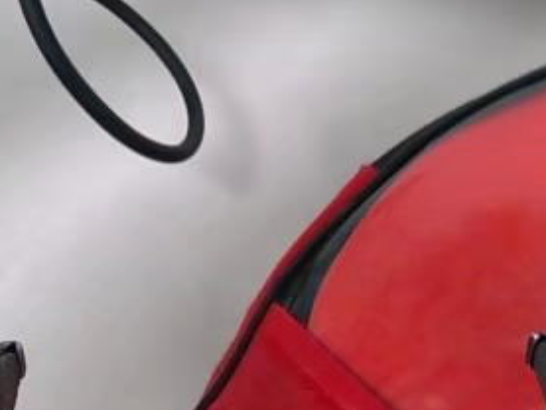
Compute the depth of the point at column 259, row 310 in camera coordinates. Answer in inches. Close to 8.9 inches.
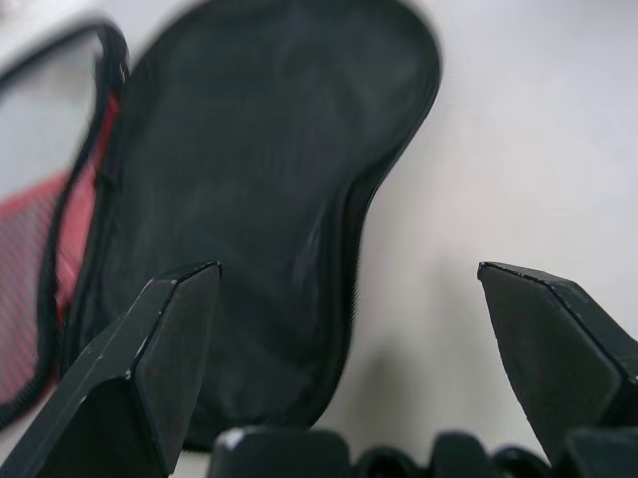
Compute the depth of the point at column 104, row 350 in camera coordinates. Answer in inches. Close to 2.4 inches.
